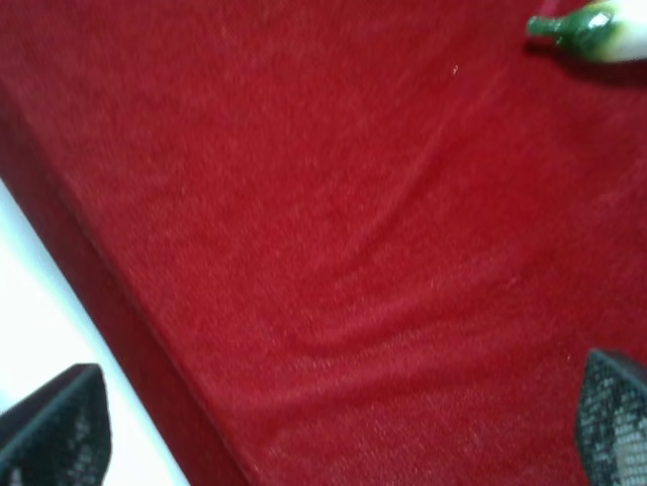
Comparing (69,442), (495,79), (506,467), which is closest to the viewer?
(69,442)

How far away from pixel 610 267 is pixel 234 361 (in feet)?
0.638

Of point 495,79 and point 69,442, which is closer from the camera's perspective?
point 69,442

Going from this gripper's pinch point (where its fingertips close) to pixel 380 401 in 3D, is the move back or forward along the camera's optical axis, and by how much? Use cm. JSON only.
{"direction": "forward", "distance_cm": 18.3}

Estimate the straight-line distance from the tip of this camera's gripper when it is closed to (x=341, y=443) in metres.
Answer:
0.192

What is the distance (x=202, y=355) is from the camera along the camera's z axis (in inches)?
12.10

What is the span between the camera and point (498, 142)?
1.051ft

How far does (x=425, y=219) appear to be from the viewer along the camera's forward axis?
0.317 meters

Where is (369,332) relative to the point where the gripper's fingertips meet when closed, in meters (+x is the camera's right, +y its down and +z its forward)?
(0.020, 0.013, 0.189)

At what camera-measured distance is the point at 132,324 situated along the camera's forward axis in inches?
12.28

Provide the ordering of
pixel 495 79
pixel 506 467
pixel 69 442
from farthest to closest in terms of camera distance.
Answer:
1. pixel 495 79
2. pixel 506 467
3. pixel 69 442

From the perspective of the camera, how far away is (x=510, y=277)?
12.20 inches

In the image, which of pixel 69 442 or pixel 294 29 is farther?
pixel 294 29

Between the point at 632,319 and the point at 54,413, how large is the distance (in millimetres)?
283

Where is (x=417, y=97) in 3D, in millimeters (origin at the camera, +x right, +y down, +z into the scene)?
(51, -79, 326)

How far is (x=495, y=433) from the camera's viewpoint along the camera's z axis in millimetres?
300

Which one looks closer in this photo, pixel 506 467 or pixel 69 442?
pixel 69 442

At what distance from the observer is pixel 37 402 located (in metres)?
0.100

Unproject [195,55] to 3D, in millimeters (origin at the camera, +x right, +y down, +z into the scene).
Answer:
(-68, -103, 331)

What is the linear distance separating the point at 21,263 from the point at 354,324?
0.571ft

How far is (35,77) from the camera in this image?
0.327 meters

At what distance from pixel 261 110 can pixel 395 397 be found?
16.4cm

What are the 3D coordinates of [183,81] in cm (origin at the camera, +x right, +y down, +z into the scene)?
(-7.4, -8.8, 32.9)

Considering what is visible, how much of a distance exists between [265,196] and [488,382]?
0.481 feet

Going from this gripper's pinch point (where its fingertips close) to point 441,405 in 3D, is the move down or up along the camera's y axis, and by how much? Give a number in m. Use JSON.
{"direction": "down", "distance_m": 0.048}

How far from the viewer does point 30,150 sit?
1.063 feet

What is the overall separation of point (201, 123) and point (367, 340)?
0.144 m
